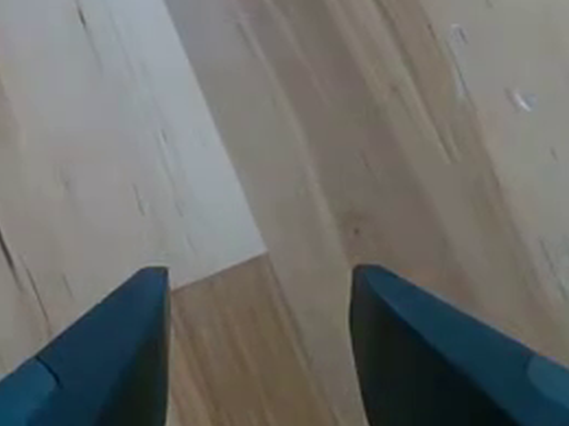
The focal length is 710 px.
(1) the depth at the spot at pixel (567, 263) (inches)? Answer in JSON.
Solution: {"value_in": 6.2}
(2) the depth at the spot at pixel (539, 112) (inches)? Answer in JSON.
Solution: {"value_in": 6.3}
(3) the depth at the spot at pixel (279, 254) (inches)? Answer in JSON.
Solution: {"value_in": 6.2}
